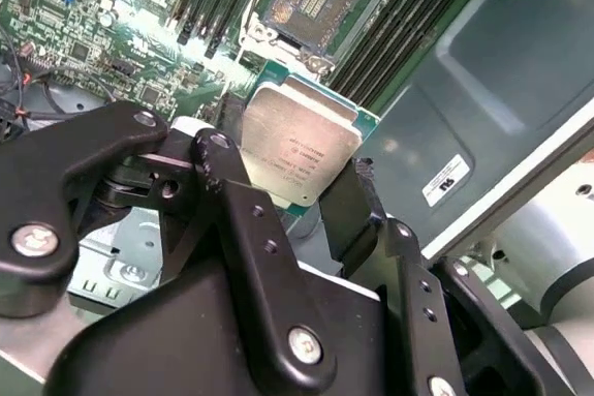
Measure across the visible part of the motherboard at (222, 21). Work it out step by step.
Actual size ≈ 31.3 cm
Edges: (0, 21), (445, 21)
Size in the image = 445 - 0 = 445 px
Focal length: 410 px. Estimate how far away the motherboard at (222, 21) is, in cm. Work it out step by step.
Depth = focal length · actual size / size in the image = 410 · 31.3 / 445 = 28.8 cm
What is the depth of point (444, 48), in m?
0.285
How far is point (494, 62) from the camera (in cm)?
23.5
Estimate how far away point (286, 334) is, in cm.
6.3
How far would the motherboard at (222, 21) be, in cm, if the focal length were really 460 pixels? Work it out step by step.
Depth = focal length · actual size / size in the image = 460 · 31.3 / 445 = 32.4 cm
